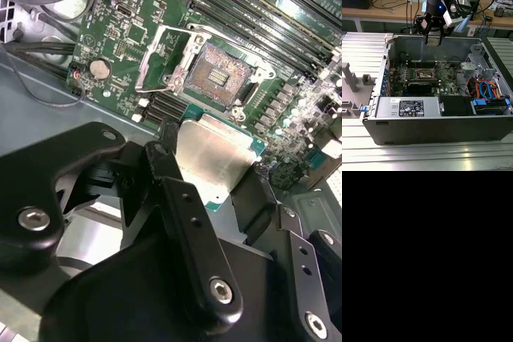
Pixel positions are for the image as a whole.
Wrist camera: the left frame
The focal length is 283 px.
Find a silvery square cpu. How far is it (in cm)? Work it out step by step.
Position in the image: (213, 160)
Endpoints: (180, 126), (240, 178)
Size in the image = sqrt((240 - 180)^2 + (178 - 126)^2) = 79 px
True size: about 4.2 cm
Depth = focal length * true size / size in the image = 283 * 4.2 / 79 = 15.0 cm
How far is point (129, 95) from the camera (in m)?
0.313
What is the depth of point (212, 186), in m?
0.155
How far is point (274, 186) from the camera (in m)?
0.381
